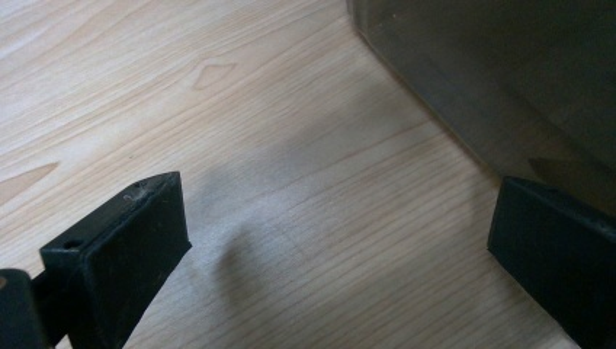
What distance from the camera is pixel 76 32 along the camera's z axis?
15.9 cm

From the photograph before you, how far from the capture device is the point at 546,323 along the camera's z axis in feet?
0.304

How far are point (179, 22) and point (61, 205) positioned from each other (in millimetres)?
99

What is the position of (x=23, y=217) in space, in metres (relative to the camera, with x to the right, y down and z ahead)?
(-0.111, 0.017, 0.122)

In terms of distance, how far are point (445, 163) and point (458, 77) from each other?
0.036 metres

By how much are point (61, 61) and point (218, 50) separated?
0.259ft

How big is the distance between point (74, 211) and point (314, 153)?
0.096 m

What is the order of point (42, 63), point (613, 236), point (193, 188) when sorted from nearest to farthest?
point (613, 236) < point (193, 188) < point (42, 63)

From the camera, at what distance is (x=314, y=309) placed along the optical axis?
100mm

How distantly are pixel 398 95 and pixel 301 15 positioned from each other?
0.063 metres

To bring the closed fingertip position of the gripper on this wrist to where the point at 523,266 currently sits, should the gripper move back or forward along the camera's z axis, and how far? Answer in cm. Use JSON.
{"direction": "back", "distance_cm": 3.6}

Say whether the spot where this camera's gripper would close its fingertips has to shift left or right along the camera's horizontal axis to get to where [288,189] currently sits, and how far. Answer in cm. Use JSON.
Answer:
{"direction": "left", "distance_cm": 1.7}

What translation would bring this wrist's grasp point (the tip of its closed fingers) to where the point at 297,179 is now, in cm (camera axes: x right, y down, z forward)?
(-1.4, -0.5, 0.5)

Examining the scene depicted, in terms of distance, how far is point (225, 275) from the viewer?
0.107 meters

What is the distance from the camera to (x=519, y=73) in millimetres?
71

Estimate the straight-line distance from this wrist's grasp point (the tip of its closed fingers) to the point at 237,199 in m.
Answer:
0.037

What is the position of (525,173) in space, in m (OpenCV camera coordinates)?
(0.061, 0.000, 0.087)

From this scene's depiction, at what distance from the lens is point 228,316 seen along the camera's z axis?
4.01 inches

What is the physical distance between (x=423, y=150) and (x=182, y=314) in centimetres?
10.2

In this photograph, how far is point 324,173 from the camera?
11.7cm

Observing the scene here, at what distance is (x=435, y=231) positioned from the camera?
0.106m

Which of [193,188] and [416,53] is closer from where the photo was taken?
[416,53]

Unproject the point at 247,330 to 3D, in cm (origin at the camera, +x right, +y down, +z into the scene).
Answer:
(-1.9, 5.0, 10.0)

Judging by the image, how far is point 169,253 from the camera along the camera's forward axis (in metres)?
0.079

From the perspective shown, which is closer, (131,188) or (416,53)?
(131,188)

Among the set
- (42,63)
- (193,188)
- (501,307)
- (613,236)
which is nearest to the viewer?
(613,236)

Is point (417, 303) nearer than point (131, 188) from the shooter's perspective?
No
